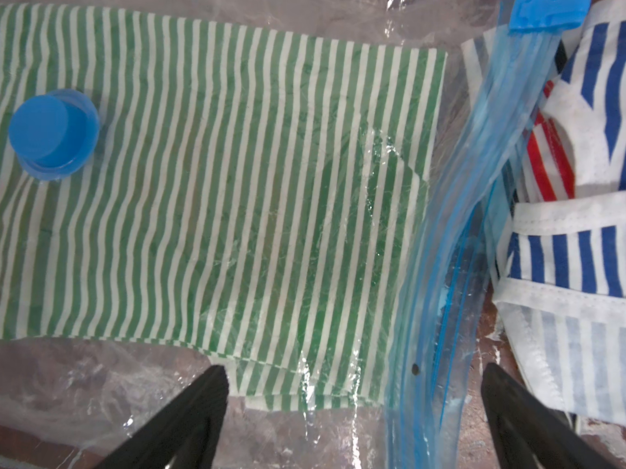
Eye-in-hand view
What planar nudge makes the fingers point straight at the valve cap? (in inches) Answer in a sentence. To aim the arm at the valve cap, jog it 6.7 in to the left and 2.4 in up.
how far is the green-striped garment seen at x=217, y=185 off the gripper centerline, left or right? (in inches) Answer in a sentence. Lining my fingers up with the green-striped garment takes a sideways move of 3.3 in to the left.
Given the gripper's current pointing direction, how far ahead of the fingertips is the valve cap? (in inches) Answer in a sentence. The along-axis distance from the fingertips to the valve cap works out to 3.8 in.
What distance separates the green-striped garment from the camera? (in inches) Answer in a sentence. Relative to the camera, the green-striped garment sits at a depth of 6.7 in.
